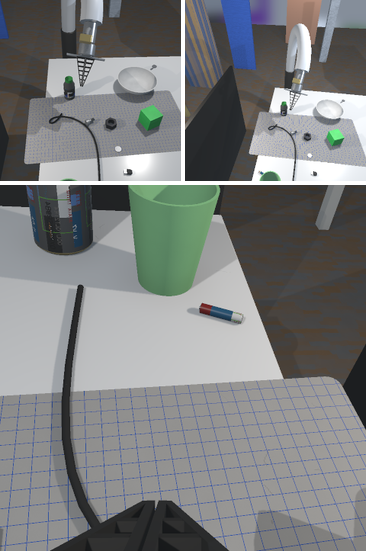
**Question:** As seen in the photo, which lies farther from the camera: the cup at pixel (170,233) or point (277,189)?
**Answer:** Point (277,189)

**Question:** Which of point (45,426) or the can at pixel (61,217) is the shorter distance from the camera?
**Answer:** Point (45,426)

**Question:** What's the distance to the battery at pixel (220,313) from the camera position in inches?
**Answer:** 17.7 inches

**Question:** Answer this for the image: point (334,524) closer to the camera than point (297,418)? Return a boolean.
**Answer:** True

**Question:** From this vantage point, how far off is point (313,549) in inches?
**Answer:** 11.7 inches

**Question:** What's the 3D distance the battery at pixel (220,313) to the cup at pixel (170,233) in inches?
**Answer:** 3.7 inches

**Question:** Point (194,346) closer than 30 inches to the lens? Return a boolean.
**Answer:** True

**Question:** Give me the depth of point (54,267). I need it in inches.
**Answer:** 19.2 inches

